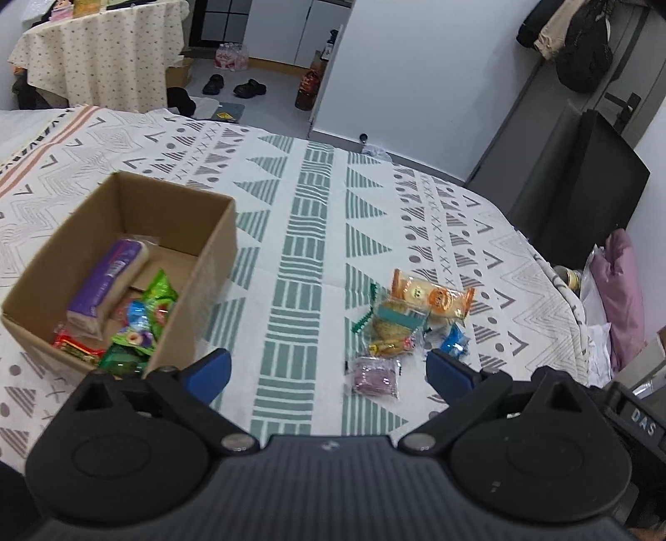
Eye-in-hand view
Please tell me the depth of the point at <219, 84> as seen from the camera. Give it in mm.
1634 millimetres
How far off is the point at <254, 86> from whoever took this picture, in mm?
1677 millimetres
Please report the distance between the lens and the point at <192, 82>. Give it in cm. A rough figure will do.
170 centimetres
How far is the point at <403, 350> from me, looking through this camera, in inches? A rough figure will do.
12 inches
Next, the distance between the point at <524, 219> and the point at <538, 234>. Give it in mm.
55 millimetres
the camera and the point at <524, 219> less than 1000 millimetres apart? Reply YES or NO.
YES
